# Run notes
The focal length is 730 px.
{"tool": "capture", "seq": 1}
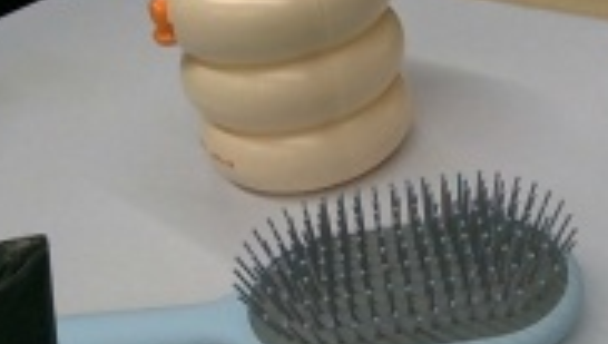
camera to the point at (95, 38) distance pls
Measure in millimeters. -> roughly 542 millimetres
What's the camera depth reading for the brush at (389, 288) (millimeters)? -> roughly 233 millimetres
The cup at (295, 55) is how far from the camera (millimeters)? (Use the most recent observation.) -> roughly 291 millimetres
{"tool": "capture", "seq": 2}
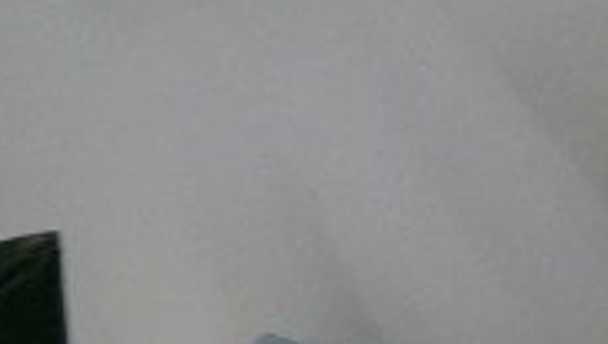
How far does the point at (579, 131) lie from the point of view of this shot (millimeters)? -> roughly 200 millimetres
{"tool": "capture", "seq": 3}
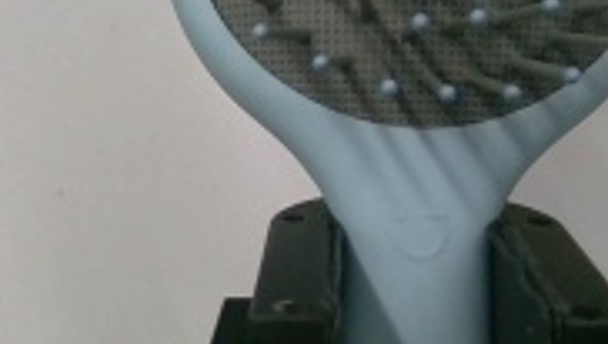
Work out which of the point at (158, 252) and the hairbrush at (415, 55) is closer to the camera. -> the hairbrush at (415, 55)
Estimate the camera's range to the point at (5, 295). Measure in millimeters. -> roughly 235 millimetres
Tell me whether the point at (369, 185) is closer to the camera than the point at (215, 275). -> yes
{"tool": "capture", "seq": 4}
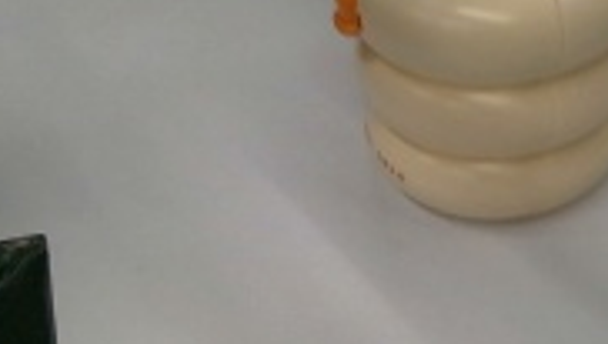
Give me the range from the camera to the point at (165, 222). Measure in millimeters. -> roughly 310 millimetres
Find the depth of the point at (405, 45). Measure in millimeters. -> roughly 226 millimetres
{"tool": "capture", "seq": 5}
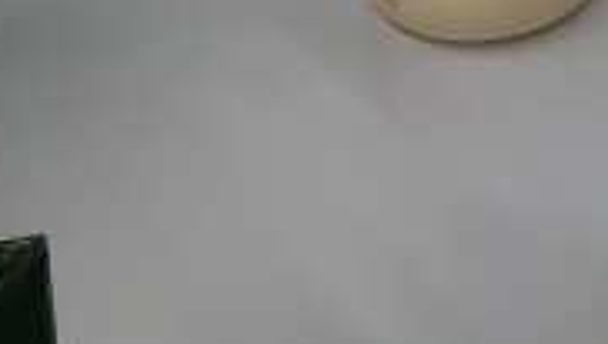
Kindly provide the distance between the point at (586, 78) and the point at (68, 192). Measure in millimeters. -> roughly 202 millimetres
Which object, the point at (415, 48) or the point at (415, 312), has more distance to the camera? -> the point at (415, 48)
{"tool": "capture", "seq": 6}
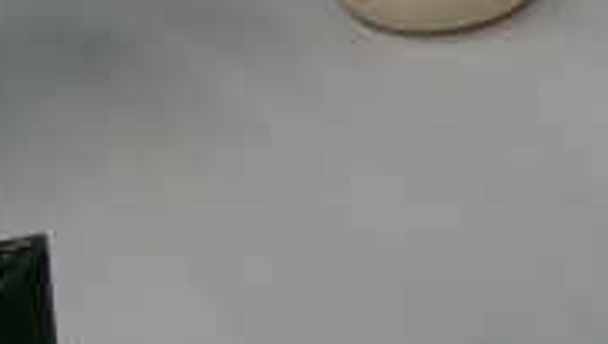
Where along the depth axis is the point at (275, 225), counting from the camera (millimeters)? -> roughly 257 millimetres
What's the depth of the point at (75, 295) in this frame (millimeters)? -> roughly 250 millimetres
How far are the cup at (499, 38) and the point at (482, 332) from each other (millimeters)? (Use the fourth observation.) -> roughly 100 millimetres
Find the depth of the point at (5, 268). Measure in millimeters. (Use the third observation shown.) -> roughly 240 millimetres
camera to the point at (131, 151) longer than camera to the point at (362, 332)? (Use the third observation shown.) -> yes
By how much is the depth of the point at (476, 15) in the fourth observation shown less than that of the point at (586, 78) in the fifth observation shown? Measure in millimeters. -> 56 millimetres
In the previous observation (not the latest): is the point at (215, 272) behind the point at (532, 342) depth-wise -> yes
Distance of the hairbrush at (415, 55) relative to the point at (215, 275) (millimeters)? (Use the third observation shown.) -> roughly 168 millimetres
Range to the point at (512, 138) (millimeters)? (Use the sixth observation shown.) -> roughly 266 millimetres
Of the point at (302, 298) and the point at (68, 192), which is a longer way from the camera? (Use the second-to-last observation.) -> the point at (68, 192)
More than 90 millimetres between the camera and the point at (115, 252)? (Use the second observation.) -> yes
